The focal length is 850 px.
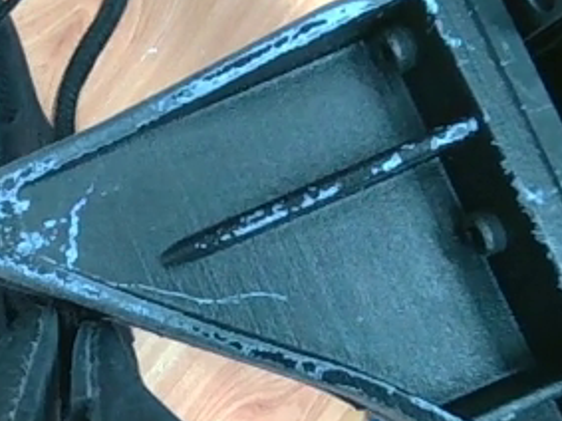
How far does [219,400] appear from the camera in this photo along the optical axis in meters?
0.365

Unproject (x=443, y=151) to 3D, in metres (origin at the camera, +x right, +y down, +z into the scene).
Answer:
(0.023, -0.009, 0.133)

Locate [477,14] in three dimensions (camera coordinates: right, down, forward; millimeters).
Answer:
(26, -26, 124)

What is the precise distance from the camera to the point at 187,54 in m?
0.312

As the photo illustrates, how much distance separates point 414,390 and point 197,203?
0.042 meters

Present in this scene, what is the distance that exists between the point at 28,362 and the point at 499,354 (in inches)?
2.70

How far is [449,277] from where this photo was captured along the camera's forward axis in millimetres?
134

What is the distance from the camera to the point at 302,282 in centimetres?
13.1

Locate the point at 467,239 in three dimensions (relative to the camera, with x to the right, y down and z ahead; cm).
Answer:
(2.6, 0.4, 13.3)

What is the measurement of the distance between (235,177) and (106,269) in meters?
0.024

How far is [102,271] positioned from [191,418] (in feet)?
0.800

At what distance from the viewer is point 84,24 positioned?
282 millimetres

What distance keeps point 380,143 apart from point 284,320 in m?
0.030

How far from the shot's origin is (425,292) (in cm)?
13.3

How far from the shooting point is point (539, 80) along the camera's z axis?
12.5cm

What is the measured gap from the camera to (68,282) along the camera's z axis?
0.412 feet

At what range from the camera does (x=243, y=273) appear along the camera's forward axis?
13.0 centimetres
